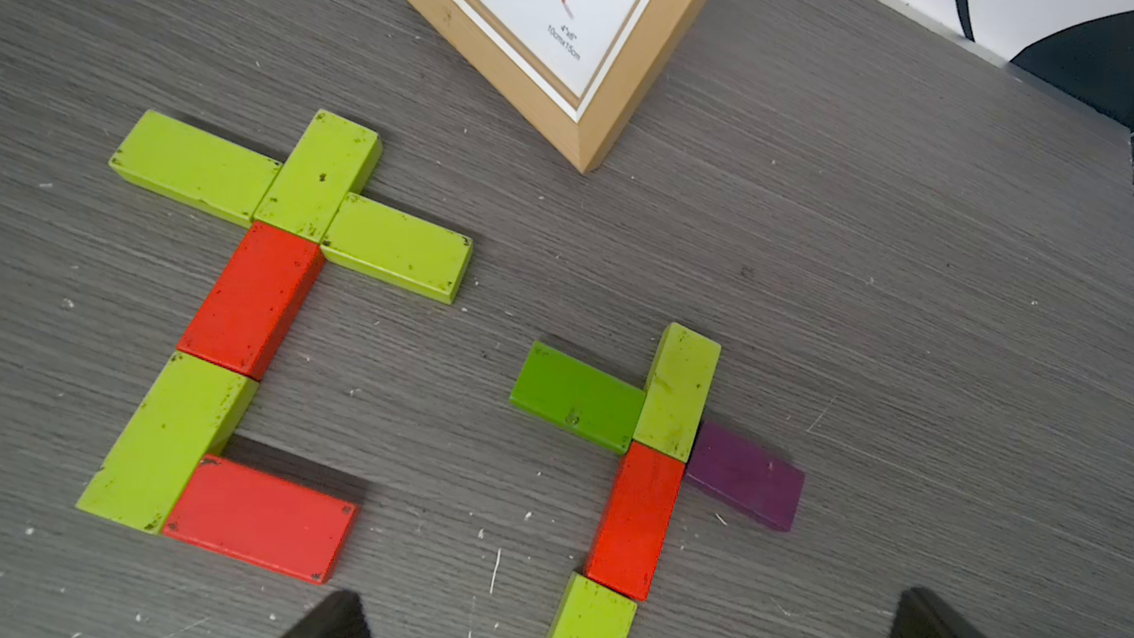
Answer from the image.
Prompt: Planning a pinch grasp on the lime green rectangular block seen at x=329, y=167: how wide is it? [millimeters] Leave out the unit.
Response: 31

